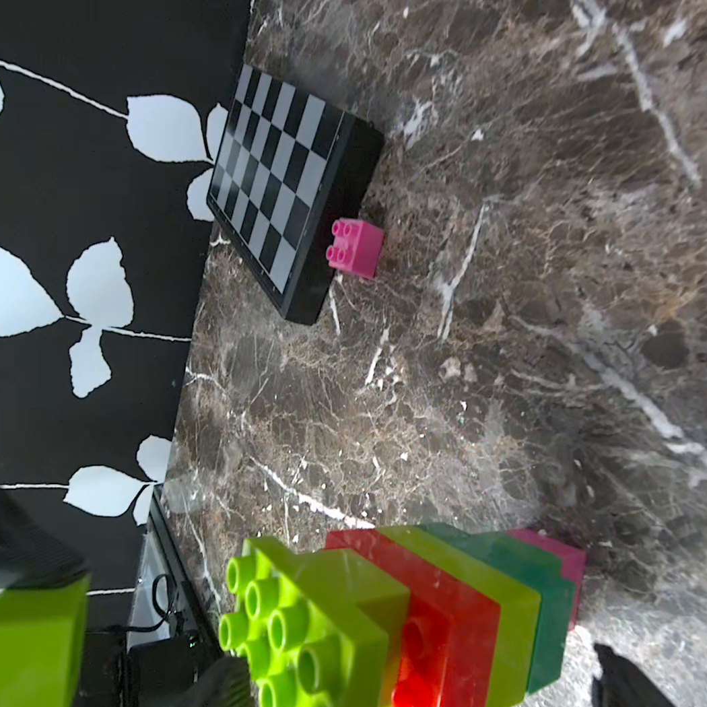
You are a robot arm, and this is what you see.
In image terms, the vertical direction the loose lime lego brick at <15, 664> must move to reach the pink lego brick at <356, 246> is up.
the pink lego brick at <356, 246> is the destination; in depth from the camera, the loose lime lego brick at <15, 664> goes farther
The horizontal direction the loose lime lego brick at <15, 664> must move in the image to reach the pink lego brick at <356, 246> is right.
to line up with the gripper, the black-and-grey checkered board at <288, 188> should go in the frame to the right.
